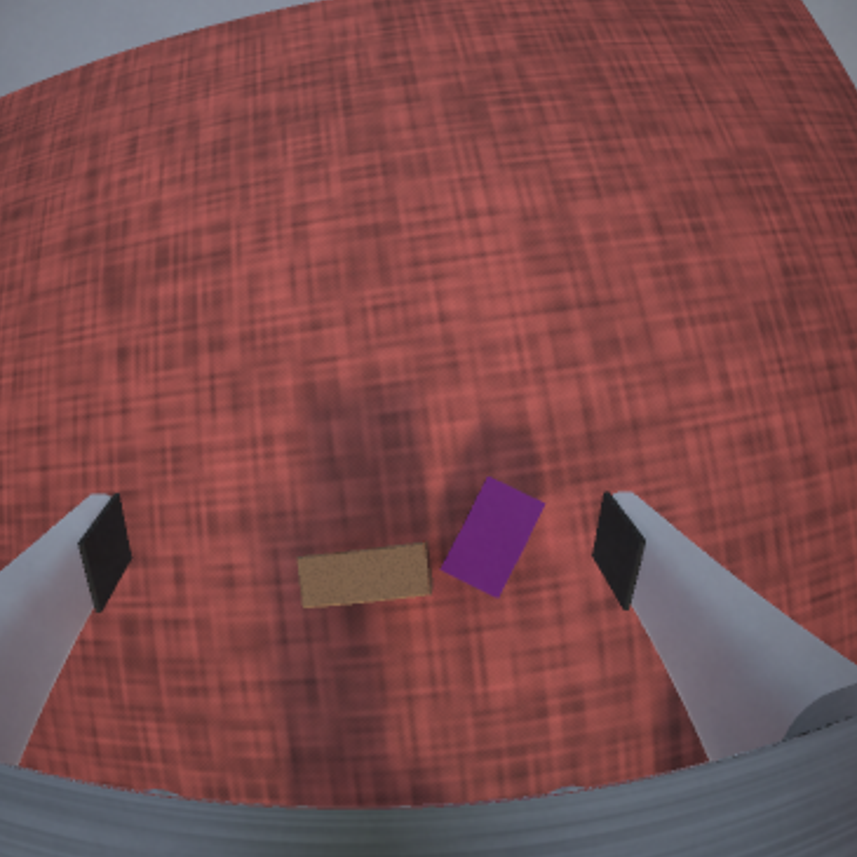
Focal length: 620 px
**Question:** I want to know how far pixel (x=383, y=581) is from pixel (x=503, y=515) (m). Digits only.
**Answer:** 0.06

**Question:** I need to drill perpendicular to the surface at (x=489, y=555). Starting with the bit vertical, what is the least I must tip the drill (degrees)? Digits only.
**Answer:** 0

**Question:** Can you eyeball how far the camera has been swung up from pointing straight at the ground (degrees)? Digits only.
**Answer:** 10

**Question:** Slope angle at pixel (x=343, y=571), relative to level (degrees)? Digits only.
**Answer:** 0

